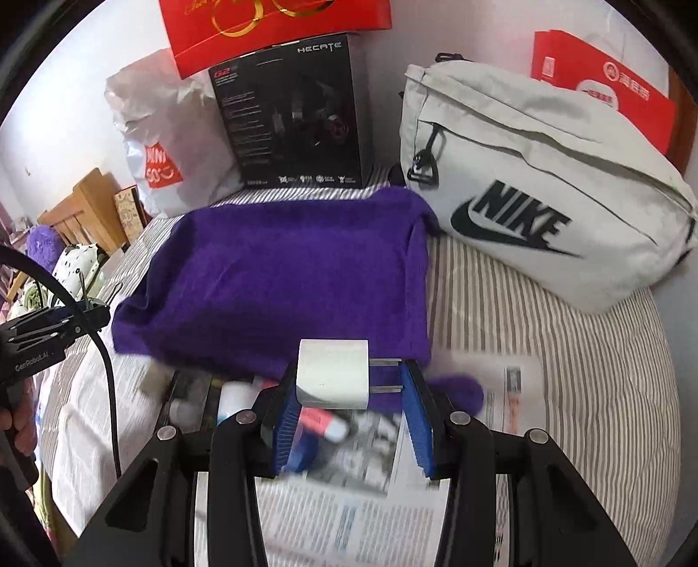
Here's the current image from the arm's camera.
Along the viewing direction, how far away is the surface at [518, 302] in metres? Roughly is fine.
0.24
Check the photo: how much farther is the surface at [393, 142] than the surface at [433, 409] in metres? Roughly is fine.
0.33
Say which is nearer to the lens: the surface at [350, 353] or the surface at [416, 223].
surface at [350, 353]
How far away does the surface at [352, 113] sit from the point where this was shot in metres? Roughly is fine.
0.30
What depth would a depth sensor at the camera report for the surface at [388, 116] in metres? Roughly is fine.
0.37
Estimate, in the real 3D scene, the distance from the surface at [352, 113] to the surface at [393, 142]. Answer in metres. Roughly is fine.
0.13
